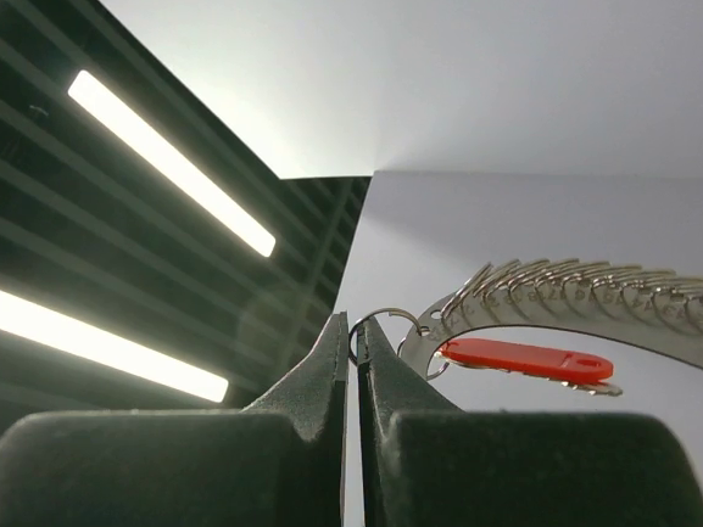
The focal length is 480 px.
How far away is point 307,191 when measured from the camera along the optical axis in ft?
8.521

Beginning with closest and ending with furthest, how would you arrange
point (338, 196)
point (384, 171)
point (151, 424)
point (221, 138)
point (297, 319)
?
point (151, 424)
point (384, 171)
point (221, 138)
point (297, 319)
point (338, 196)

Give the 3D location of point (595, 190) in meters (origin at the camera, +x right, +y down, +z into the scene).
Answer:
(0.433, -0.130, 0.841)

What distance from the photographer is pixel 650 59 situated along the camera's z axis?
0.605 meters

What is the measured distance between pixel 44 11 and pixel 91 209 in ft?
1.938

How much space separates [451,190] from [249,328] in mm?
1607

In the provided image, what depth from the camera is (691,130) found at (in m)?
0.693

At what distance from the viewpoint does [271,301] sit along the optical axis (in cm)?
245.4

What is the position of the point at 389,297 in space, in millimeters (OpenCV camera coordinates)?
(74, 67, 937)

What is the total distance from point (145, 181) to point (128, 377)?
28.99 inches

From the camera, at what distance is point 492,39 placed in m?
0.639

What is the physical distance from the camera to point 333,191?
279.8 centimetres

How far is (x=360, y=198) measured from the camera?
9.975ft

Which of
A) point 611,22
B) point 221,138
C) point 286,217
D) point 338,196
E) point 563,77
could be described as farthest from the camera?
point 338,196

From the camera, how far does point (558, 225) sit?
0.844 meters

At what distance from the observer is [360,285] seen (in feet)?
3.206

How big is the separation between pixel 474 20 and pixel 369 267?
501 millimetres

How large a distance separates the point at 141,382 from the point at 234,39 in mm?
1497

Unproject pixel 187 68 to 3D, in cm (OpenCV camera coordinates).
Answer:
(-29.8, -35.3, 88.0)

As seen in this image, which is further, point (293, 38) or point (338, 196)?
point (338, 196)

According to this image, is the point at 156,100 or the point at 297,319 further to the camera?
the point at 297,319

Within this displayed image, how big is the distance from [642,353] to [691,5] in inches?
18.29

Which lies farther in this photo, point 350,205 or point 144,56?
point 350,205
